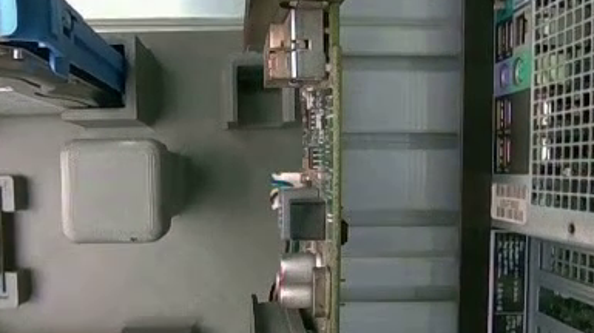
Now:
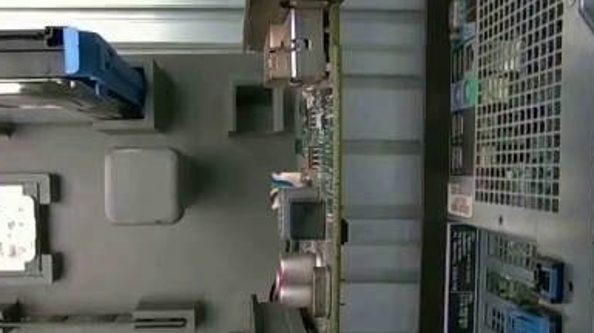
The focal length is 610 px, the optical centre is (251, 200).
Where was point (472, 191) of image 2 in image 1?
[527, 193]
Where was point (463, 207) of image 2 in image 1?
[514, 212]
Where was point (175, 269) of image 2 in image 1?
[165, 287]
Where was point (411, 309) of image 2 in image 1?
[447, 332]
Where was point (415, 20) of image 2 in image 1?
out of view
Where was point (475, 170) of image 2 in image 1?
[532, 167]
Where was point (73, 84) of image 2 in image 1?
[17, 53]
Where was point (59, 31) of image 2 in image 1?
out of view
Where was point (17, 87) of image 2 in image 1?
out of view
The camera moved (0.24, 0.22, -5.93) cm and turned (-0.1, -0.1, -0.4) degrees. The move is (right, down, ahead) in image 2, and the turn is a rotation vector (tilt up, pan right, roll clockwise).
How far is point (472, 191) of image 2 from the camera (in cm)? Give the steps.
Match in image 1: (527, 193)
Lens distortion: small
Without the rotation = (527, 193) rotated by (0.1, 0.1, 0.4) degrees = (528, 194)
Parallax in x = 528 - 472 = 56 px
Pixels from centre = 528 - 251 = 277 px
Depth = (focal length * move right - pixels from centre * move ahead) / parallax = (610 * 0.24 - 277 * (-5.93)) / 56 = (146.4 - (-1642.61)) / 56 = 1789.01 / 56 = 31.9 cm
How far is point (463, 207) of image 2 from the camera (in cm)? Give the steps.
Match in image 1: (514, 212)
Lens distortion: small
Without the rotation = (514, 212) rotated by (0.1, 0.1, 0.4) degrees = (515, 213)
Parallax in x = 515 - 463 = 52 px
Pixels from centre = 515 - 251 = 264 px
Depth = (focal length * move right - pixels from centre * move ahead) / parallax = (610 * 0.24 - 264 * (-5.93)) / 52 = (146.4 - (-1565.52)) / 52 = 1711.92 / 52 = 32.9 cm
